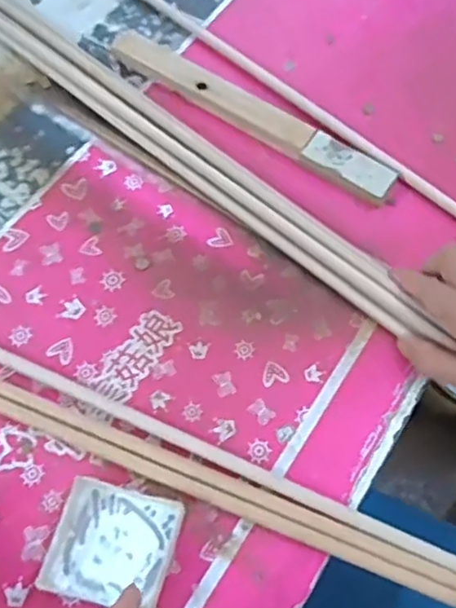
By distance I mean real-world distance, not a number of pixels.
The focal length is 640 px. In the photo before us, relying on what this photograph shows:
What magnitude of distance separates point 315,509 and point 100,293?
0.233 meters

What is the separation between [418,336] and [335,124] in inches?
8.44

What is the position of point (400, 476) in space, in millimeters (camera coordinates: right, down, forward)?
(294, 295, 1075)

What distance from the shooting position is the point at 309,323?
494 mm

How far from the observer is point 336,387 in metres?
0.474

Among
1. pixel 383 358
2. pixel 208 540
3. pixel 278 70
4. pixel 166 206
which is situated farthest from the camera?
pixel 278 70

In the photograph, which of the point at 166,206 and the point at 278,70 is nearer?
the point at 166,206

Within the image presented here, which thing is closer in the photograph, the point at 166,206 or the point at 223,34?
the point at 166,206

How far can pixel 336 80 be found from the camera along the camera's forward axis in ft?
1.944

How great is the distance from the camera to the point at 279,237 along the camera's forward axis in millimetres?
521

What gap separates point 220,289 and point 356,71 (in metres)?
0.259

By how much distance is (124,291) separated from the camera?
0.514 m

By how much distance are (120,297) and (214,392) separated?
0.109 meters

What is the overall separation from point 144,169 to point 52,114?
0.345 feet

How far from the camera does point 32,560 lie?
17.00 inches

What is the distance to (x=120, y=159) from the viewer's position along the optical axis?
1.853 feet

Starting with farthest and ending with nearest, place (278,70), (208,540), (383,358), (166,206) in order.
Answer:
(278,70) > (166,206) > (383,358) > (208,540)

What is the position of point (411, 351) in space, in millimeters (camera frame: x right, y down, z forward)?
(136, 35, 464)

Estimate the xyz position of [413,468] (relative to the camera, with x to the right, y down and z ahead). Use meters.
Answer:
(0.318, 0.281, 1.076)

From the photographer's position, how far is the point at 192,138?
550 mm

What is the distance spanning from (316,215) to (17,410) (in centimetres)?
28.5

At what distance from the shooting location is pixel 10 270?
1.717ft

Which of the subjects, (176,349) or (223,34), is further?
(223,34)
